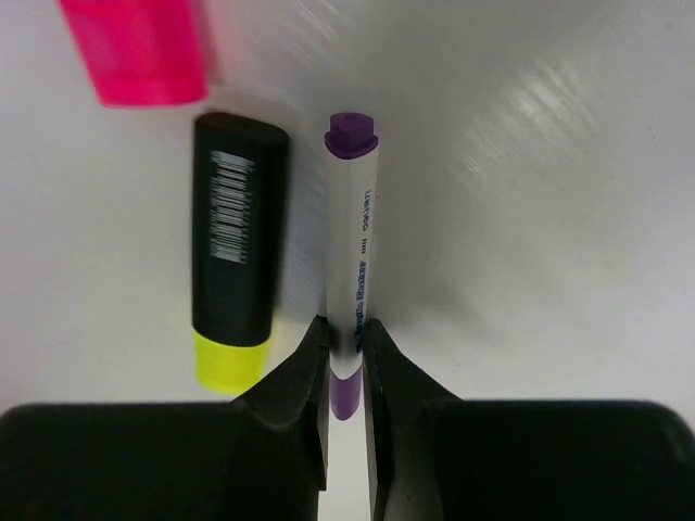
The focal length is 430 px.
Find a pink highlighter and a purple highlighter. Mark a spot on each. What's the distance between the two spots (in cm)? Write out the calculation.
Pink highlighter: pixel (138, 46), depth ≈ 8.6 cm
Purple highlighter: pixel (351, 140), depth ≈ 10.1 cm
Offset in the image plane ≈ 4.6 cm
Depth offset = 10.1 - 8.6 = 1.5 cm
Distance = sqrt(offset in the image plane^2 + depth offset^2) = sqrt(4.6^2 + 1.5^2) = 4.8 cm
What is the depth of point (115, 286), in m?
0.153
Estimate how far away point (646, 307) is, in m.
0.128
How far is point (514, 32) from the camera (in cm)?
8.6
